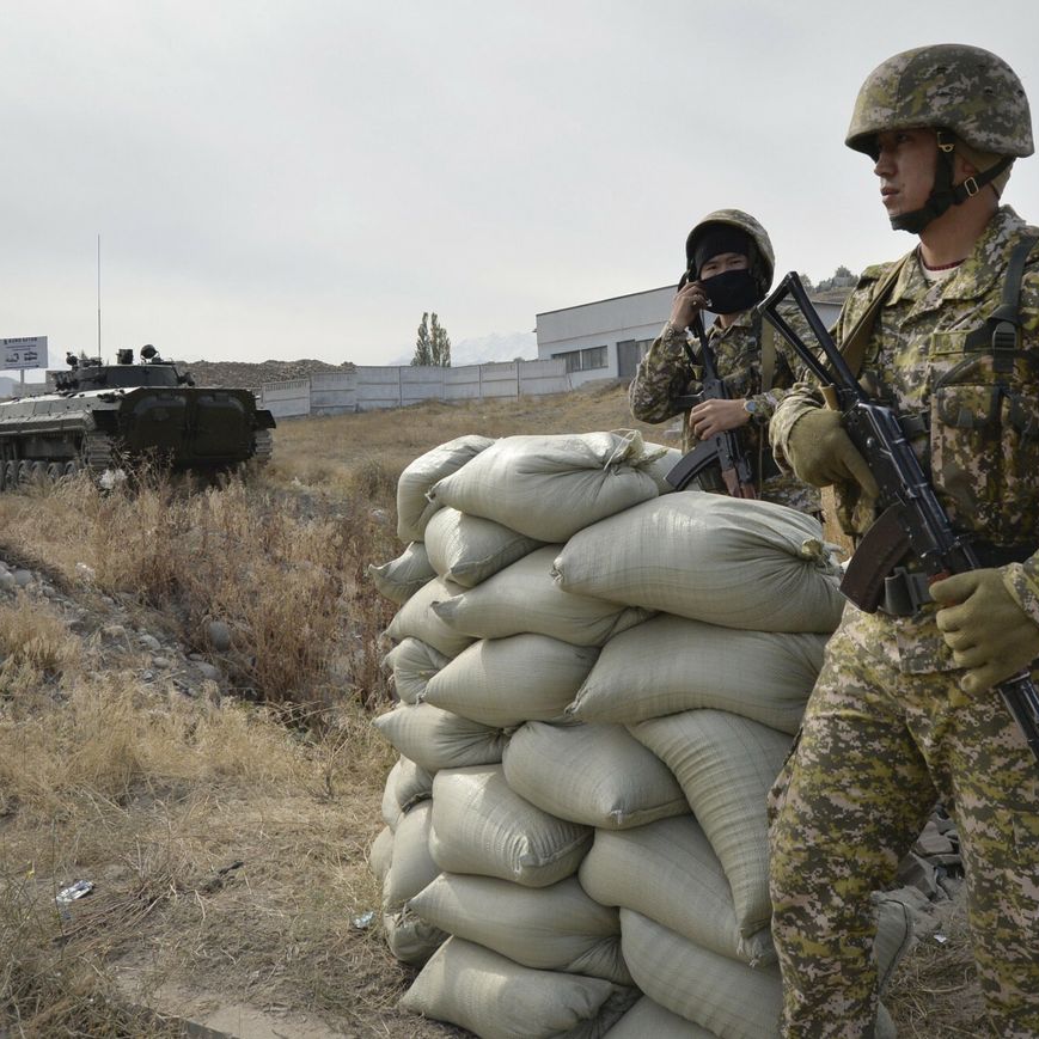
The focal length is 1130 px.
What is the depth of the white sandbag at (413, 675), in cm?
337.5
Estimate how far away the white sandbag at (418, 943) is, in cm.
305.9
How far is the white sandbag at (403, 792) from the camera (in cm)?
345.7
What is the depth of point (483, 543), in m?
2.951
